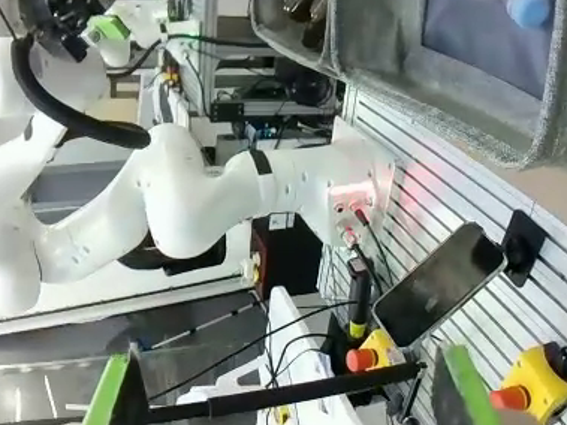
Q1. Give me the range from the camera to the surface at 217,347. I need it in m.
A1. around 3.33 metres

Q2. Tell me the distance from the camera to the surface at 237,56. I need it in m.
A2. around 2.36 metres

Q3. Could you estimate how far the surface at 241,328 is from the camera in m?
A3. around 3.49 metres

